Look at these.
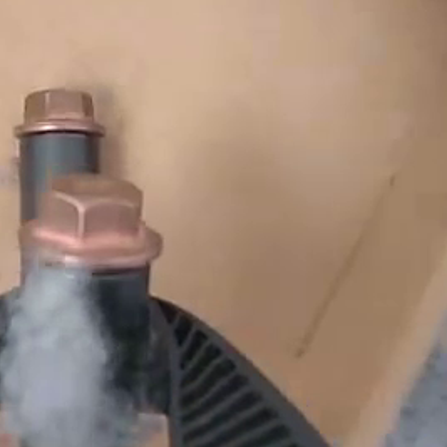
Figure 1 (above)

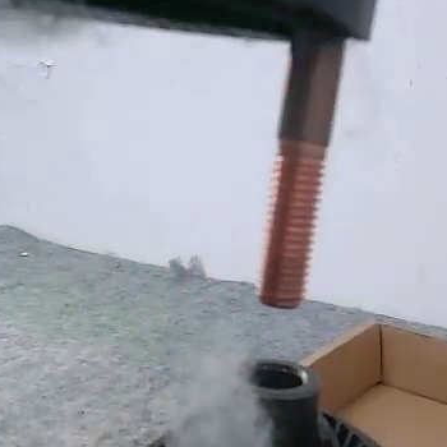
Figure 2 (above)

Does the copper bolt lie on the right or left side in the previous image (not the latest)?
left

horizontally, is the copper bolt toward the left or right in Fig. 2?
right

